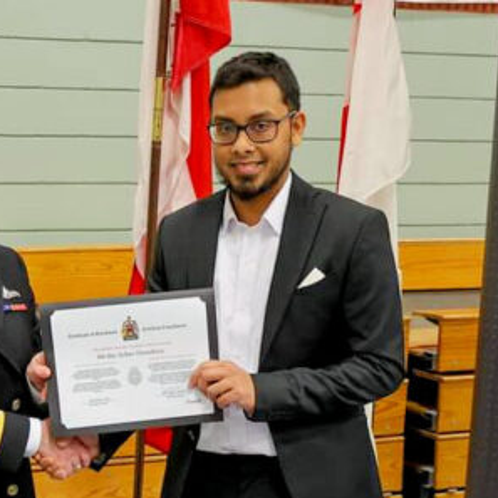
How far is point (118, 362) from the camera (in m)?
2.020
